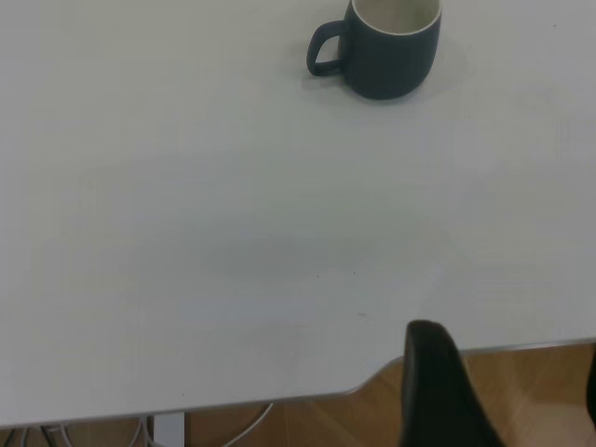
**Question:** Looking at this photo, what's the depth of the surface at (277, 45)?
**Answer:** 23.6 in.

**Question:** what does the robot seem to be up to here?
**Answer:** probably reaching for a mug

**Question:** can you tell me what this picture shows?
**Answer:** a dark mug with a light inside sits near the far side of a pale table, with black gripper parts at the lower right and some cables down below.

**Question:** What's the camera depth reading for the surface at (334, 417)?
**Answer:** 60.7 in.

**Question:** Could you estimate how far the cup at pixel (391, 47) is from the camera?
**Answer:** 19.6 in.

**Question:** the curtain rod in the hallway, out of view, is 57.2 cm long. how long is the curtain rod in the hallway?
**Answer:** the curtain rod in the hallway is 57.2 cm long.

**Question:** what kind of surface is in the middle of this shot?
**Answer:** it's a plain, pale tabletop with a wooden-looking floor below its edge.

